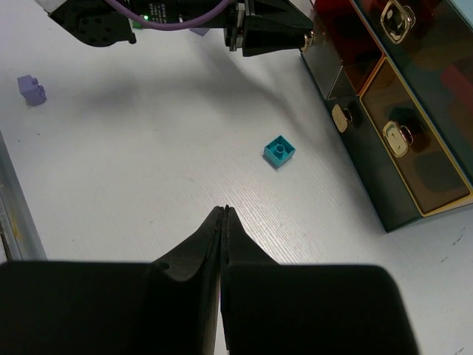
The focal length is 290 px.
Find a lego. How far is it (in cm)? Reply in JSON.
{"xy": [279, 151], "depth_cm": 42.2}
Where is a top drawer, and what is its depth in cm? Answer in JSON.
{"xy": [424, 35], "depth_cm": 25.2}
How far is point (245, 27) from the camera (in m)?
0.334
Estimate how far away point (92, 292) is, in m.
0.032
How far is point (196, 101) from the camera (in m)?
0.464
